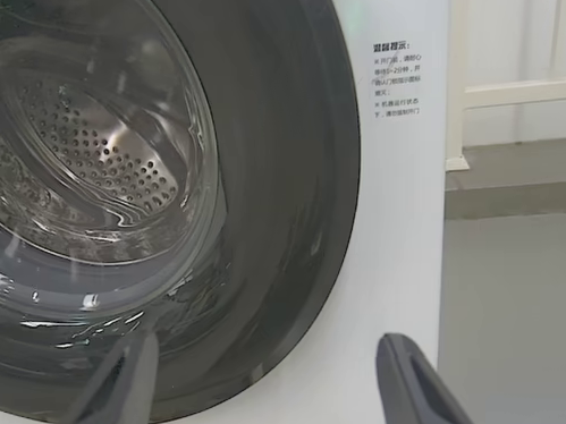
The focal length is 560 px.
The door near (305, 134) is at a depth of three hundred forty-eight millimetres.
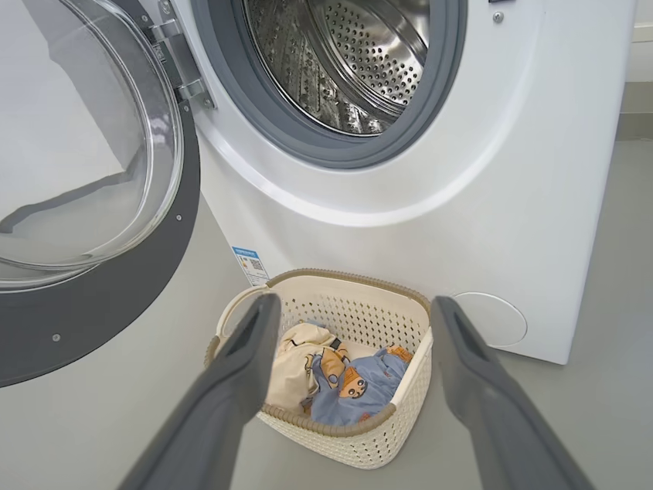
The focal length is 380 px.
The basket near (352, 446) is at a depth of four hundred six millimetres.
